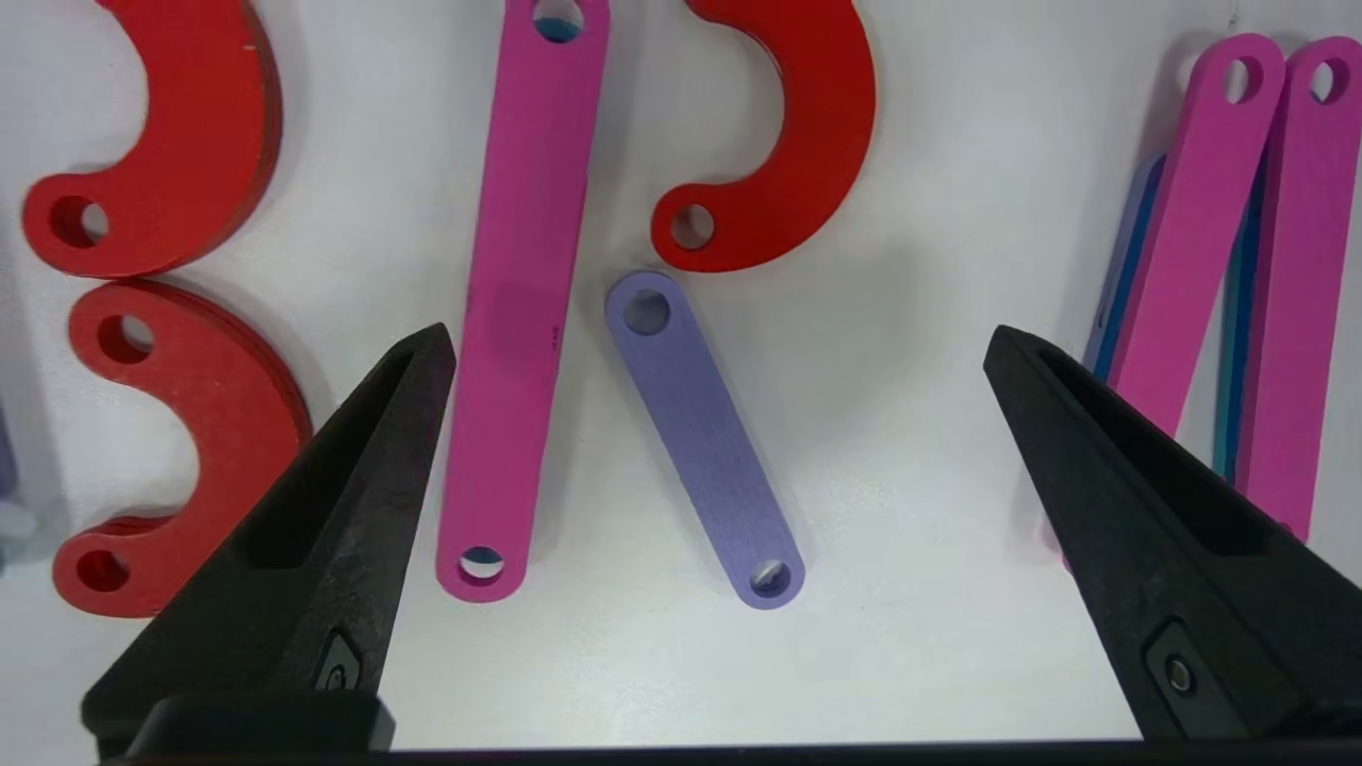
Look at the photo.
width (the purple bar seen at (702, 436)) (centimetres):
1.8
